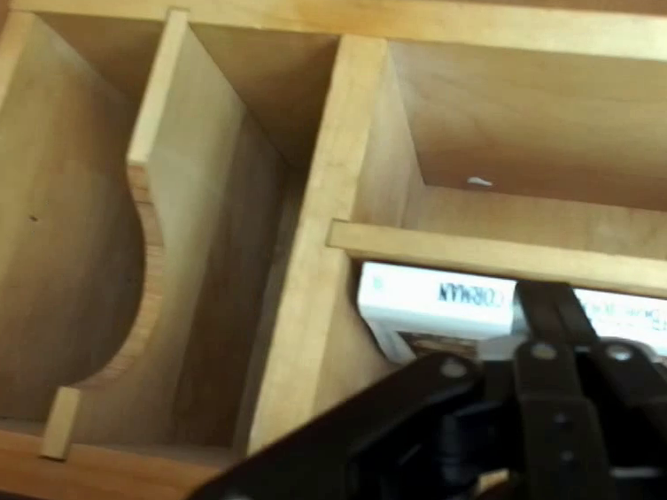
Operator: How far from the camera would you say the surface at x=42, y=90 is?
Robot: 0.292 metres or so.
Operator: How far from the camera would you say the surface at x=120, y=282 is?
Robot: 0.354 metres or so.
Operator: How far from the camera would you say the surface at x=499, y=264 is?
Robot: 0.209 metres or so.
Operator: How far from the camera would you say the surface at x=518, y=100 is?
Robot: 0.262 metres or so.
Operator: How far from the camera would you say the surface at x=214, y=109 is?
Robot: 0.294 metres or so.
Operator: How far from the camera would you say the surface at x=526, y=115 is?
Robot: 0.272 metres or so.
